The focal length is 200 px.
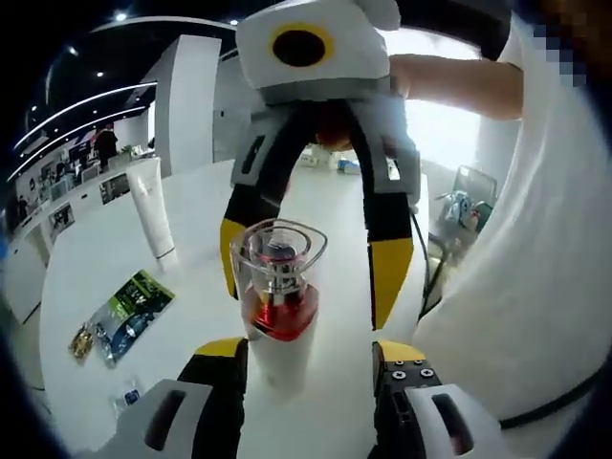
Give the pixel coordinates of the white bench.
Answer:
(115,258)

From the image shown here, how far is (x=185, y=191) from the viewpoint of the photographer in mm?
607

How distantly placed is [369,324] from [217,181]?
29.41 inches

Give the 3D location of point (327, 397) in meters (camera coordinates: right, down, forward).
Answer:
(0.015, 0.149, 0.162)

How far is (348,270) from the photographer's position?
0.333 metres

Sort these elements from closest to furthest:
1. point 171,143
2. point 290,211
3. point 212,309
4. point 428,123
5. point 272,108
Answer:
point 272,108, point 212,309, point 290,211, point 428,123, point 171,143

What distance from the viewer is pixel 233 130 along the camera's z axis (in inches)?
107.75

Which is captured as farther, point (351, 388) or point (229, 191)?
point (229, 191)

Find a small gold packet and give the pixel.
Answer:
(78,338)

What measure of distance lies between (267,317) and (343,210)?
1.576ft

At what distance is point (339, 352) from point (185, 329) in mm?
191

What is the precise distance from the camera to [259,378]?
0.568 ft

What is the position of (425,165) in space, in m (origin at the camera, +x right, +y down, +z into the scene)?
(1.135, -0.835, 1.693)

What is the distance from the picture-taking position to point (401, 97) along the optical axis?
84 mm

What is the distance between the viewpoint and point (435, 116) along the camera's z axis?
1523 millimetres

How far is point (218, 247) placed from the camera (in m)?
0.352

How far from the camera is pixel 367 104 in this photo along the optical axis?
0.089 metres

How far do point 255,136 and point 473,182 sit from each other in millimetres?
1989

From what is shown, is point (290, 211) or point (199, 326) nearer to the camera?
point (199, 326)
